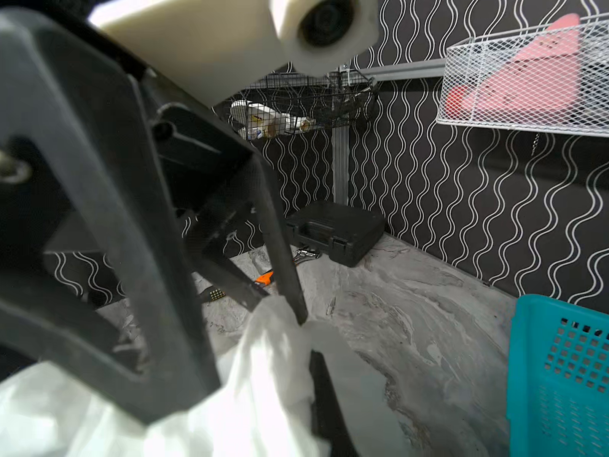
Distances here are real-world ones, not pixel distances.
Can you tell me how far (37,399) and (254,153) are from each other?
0.358ft

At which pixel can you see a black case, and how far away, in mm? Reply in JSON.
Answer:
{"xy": [337, 233], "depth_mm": 640}

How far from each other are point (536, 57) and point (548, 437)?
446mm

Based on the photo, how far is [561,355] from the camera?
0.35 metres

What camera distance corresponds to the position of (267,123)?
544 mm

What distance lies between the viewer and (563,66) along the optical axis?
30.6 centimetres

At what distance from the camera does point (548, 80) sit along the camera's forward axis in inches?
12.40

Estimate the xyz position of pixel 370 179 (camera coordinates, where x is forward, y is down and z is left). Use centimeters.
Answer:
(78.7, -14.2, -20.6)

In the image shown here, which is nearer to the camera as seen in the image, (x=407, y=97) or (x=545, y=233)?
(x=545, y=233)

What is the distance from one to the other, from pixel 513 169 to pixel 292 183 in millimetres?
551

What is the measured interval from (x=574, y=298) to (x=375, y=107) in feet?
1.92

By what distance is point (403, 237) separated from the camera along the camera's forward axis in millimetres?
723

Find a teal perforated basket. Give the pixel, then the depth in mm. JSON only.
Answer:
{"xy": [590, 376], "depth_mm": 335}

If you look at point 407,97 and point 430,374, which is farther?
point 407,97

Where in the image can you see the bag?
(270, 356)

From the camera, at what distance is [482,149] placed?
1.664ft

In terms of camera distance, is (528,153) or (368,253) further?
(368,253)

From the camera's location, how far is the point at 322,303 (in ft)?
1.70

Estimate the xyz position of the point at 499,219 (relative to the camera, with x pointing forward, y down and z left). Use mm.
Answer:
(511, -18, -401)

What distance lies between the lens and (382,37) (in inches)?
25.04
